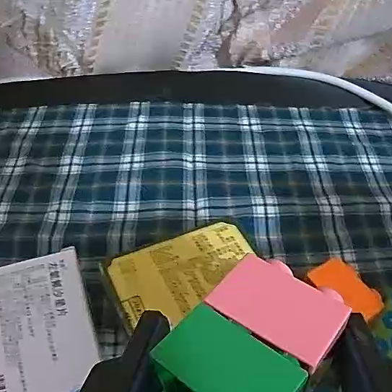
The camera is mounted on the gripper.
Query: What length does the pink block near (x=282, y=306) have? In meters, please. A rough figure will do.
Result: 0.03
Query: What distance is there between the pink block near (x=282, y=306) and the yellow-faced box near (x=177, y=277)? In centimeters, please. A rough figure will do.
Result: 8
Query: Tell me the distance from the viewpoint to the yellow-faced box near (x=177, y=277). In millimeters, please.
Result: 175
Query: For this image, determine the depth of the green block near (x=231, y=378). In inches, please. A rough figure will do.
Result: 4
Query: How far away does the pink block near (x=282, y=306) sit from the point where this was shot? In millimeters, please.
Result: 105
